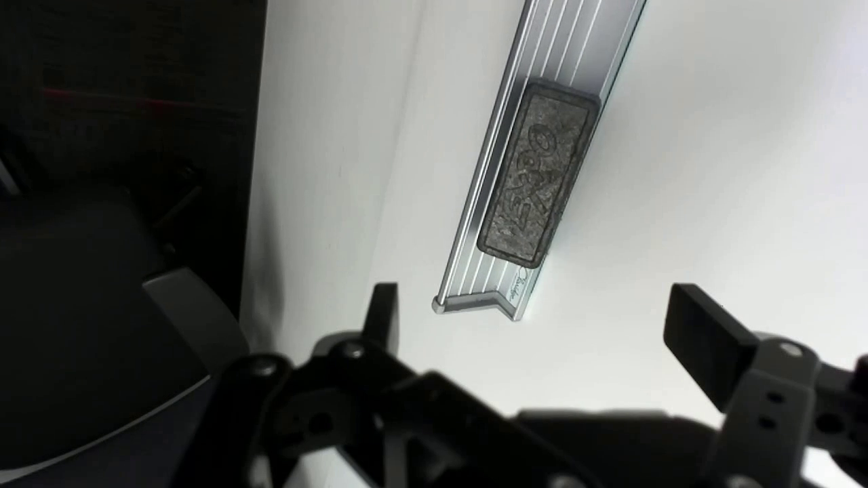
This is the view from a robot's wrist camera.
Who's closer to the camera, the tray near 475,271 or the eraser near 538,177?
The eraser is closer.
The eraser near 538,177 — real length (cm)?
I'd say 12.7cm.
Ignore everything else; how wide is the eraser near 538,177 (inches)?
2.1in, roughly.
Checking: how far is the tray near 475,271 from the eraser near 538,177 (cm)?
roughly 10.6cm
